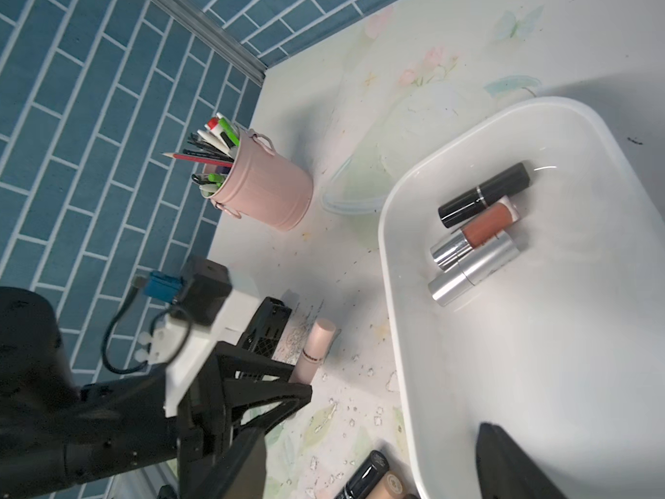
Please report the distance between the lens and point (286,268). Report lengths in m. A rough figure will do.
0.47 m
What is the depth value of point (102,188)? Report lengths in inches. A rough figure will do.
24 in
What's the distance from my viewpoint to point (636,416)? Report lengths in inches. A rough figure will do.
7 in
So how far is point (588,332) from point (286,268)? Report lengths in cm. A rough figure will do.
36 cm
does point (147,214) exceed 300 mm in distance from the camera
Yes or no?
yes
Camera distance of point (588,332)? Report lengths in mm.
204 mm
